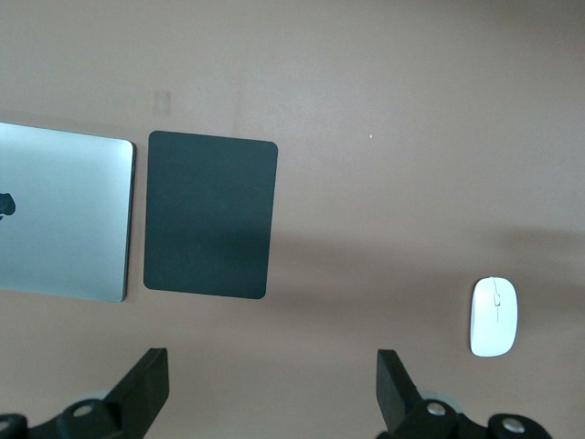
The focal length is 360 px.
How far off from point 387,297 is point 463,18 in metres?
0.36

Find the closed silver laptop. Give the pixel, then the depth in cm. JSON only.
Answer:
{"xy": [59, 220], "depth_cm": 44.3}

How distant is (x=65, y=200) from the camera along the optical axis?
440mm

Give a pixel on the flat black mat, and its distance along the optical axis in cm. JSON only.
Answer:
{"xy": [211, 215], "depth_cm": 45.6}

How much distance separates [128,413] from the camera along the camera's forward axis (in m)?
0.12

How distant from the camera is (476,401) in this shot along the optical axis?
1.650 ft

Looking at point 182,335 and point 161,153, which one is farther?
point 182,335

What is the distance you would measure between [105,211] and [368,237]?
0.34 m

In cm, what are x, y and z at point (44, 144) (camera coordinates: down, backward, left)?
(-9.6, -43.1, 30.8)

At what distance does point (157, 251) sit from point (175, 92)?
20.1 centimetres

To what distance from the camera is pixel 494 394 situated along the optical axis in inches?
19.75

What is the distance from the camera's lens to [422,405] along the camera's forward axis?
0.348ft

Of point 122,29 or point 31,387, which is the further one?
point 31,387

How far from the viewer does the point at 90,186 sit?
0.44 m

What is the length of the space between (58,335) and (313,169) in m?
0.41

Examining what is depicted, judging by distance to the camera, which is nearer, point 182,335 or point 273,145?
point 273,145

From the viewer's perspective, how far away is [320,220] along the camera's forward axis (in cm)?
46.1

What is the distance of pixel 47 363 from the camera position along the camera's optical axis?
0.48m

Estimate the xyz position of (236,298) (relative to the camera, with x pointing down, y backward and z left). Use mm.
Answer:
(100, -473, 79)
